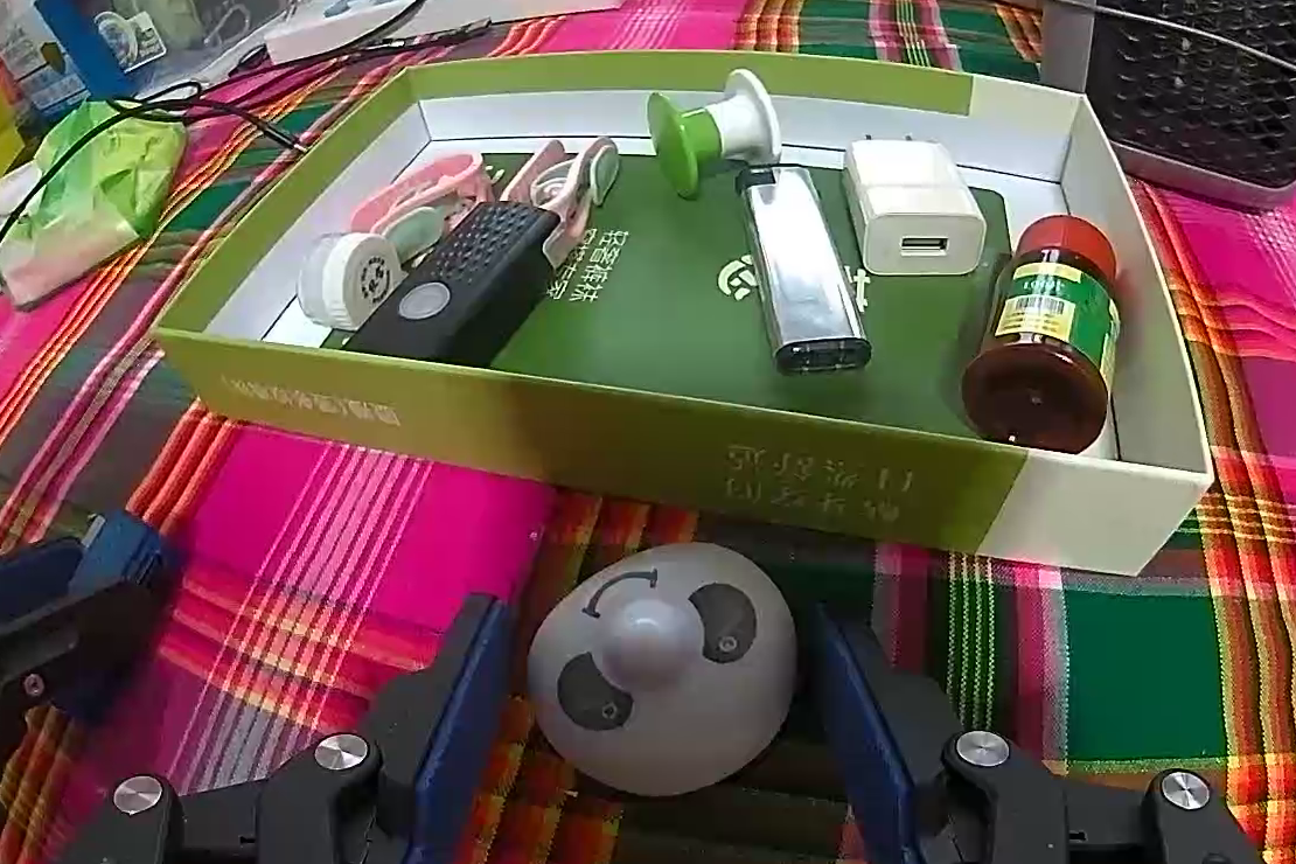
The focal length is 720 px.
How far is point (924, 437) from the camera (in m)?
0.106
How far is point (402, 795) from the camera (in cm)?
7.0
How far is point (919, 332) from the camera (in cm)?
16.5
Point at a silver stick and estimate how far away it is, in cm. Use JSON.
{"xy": [805, 285], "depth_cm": 16.6}
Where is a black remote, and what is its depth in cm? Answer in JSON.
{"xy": [454, 285], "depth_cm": 16.1}
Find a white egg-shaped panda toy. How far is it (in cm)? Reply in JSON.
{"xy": [664, 682], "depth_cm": 10.2}
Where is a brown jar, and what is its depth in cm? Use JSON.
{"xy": [1050, 338], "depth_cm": 11.9}
